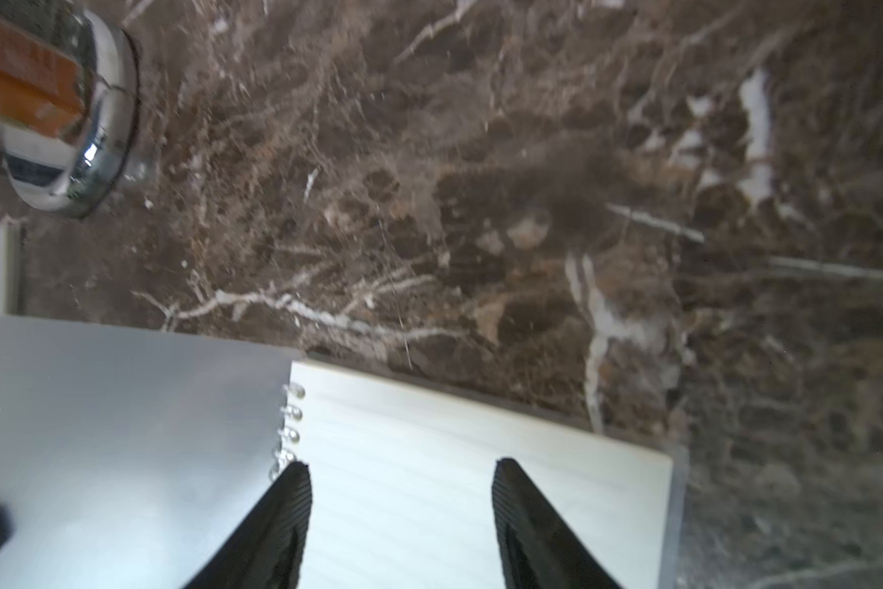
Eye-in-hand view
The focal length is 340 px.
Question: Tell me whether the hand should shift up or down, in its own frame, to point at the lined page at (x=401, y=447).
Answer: down

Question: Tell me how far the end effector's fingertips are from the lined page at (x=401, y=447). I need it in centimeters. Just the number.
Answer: 4.8

